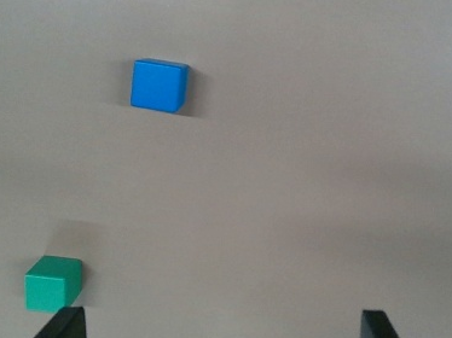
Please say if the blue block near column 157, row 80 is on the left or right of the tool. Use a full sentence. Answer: To center on the blue block near column 157, row 80, the arm must translate left.
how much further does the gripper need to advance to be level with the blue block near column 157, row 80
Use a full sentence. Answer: The fingertips would come level with the blue block near column 157, row 80 after a forward move of 338 millimetres.
